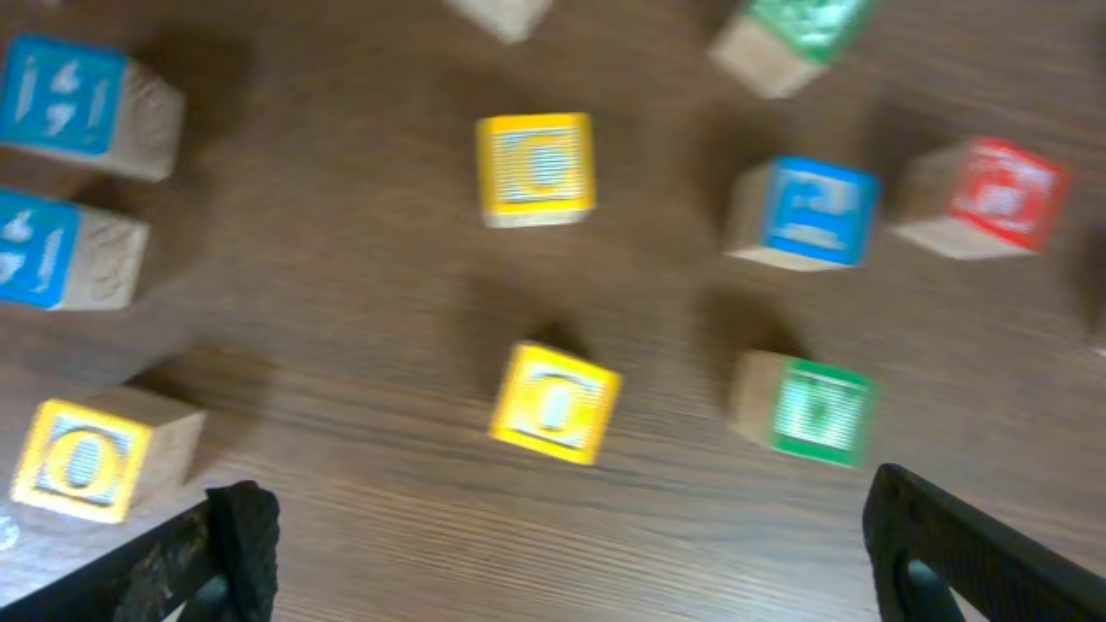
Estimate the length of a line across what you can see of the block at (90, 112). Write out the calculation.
Physical size: about 3.3 cm
Opposite edges: (80, 162), (103, 51)
Size in the image = sqrt((103 - 80)^2 + (162 - 51)^2) = 113 px
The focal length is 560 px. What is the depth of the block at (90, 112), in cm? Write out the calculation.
Distance = focal length * physical size / size in the image = 560 * 3.3 / 113 = 16.4 cm
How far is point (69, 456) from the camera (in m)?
0.161
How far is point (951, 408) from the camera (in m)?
0.216
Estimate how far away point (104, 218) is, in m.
0.173
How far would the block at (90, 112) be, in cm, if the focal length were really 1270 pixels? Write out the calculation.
Distance = focal length * physical size / size in the image = 1270 * 3.3 / 113 = 37.1 cm
